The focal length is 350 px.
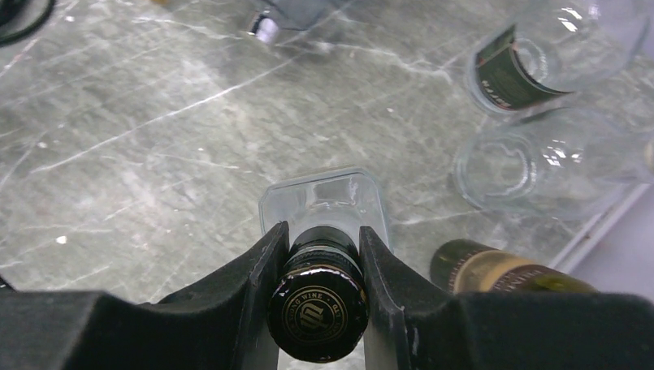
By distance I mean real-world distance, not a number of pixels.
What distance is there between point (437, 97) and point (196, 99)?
275 millimetres

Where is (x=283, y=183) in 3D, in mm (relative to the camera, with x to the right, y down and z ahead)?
(-49, -1, 399)

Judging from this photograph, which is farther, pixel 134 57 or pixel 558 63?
pixel 134 57

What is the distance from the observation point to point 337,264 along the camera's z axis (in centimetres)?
9.7

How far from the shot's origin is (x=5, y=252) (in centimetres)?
39.4

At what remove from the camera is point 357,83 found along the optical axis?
1.324 feet

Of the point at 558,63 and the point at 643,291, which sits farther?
the point at 643,291

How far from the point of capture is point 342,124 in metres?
0.403

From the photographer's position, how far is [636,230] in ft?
1.375

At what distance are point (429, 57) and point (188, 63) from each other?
0.274 meters

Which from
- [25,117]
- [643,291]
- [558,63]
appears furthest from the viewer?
[25,117]

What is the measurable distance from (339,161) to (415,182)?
0.301 ft

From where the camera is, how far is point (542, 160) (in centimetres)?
27.0

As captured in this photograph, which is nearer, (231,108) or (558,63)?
(558,63)

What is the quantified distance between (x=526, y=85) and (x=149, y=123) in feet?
1.267

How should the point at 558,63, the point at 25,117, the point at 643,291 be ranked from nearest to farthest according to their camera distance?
the point at 558,63
the point at 643,291
the point at 25,117

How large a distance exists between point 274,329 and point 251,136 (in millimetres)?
370

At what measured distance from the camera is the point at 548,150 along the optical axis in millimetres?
267

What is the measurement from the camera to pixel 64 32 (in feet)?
1.298

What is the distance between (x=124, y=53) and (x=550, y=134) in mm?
433

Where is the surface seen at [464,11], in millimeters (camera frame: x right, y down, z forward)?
(161, -203, 407)

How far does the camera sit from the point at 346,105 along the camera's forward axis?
0.403 metres

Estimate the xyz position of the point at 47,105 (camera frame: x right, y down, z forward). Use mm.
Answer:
(-308, -88, 395)
